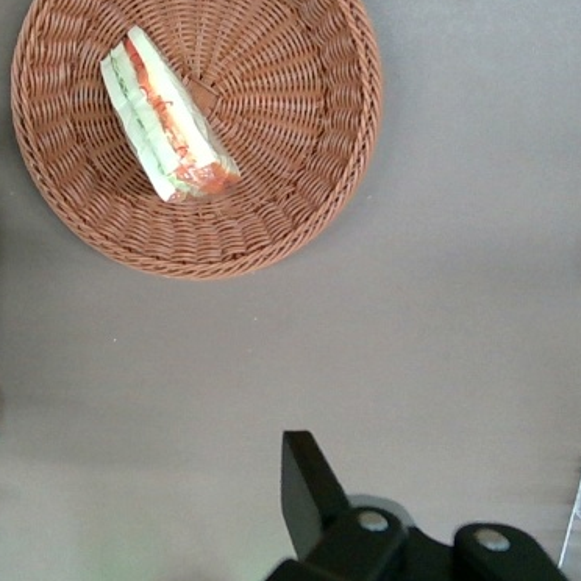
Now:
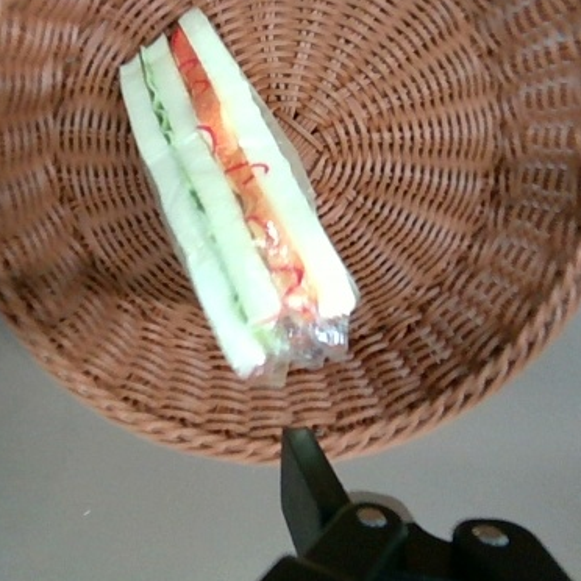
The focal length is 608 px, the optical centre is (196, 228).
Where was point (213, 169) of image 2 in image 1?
[147, 107]
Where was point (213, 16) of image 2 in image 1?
[147, 27]
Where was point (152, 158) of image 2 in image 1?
[118, 106]
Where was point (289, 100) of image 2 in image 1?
[195, 69]
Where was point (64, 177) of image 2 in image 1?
[78, 128]
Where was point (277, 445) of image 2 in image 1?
[211, 265]
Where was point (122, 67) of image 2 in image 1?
[101, 62]
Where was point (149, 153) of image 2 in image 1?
[117, 104]
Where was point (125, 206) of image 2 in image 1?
[114, 141]
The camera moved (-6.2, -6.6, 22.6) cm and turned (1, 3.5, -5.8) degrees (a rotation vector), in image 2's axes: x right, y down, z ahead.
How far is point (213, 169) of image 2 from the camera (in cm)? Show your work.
In image 1: (147, 107)
Lens distortion: small
Without the rotation = (147, 107) rotated by (-1, -3.5, 5.8) degrees = (122, 111)
Disparity in x = 122 - 213 = -91 px
Pixels from centre = 122 - 196 = -74 px
Depth = (focal length × move right - pixels from centre × move ahead) / disparity = (608 × (-6.2) - (-74) × 22.6) / (-91) = (-3769.6 - (-1672.4)) / (-91) = -2097.2 / (-91) = 23.0 cm
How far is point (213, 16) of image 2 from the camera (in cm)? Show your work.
In image 1: (147, 27)
Lens distortion: small
Without the rotation = (147, 27) rotated by (-1, -3.5, 5.8) degrees = (130, 32)
Disparity in x = 130 - 213 = -83 px
Pixels from centre = 130 - 196 = -66 px
Depth = (focal length × move right - pixels from centre × move ahead) / disparity = (608 × (-6.2) - (-66) × 22.6) / (-83) = (-3769.6 - (-1491.6)) / (-83) = -2278 / (-83) = 27.4 cm
